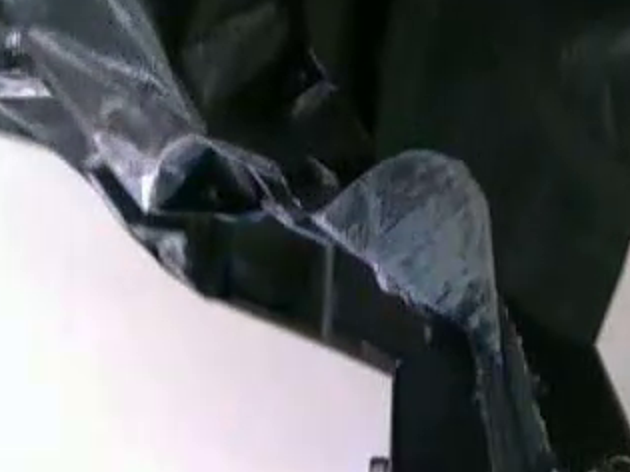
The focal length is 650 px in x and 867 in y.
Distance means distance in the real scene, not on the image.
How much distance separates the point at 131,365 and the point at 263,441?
0.126 m

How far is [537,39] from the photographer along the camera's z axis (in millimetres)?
318

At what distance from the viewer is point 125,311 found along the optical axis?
545mm

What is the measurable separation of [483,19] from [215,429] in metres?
0.397

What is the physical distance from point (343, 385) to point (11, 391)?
305mm

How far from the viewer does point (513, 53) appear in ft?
1.047

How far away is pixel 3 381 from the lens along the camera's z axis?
0.614m

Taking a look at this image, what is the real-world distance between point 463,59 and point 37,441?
0.521 metres

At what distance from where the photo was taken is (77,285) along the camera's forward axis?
539 millimetres

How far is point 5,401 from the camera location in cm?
62.7

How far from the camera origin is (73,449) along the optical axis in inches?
25.70

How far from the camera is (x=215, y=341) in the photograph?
1.792 ft

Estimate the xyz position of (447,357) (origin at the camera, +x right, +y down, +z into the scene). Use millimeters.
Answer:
(27, 18, 128)

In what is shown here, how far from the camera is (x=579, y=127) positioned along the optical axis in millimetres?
324

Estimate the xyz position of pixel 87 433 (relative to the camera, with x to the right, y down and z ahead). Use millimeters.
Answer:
(-214, 141, 637)

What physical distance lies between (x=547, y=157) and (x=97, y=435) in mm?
479

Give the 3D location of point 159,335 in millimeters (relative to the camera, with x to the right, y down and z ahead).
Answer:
(-127, 62, 553)
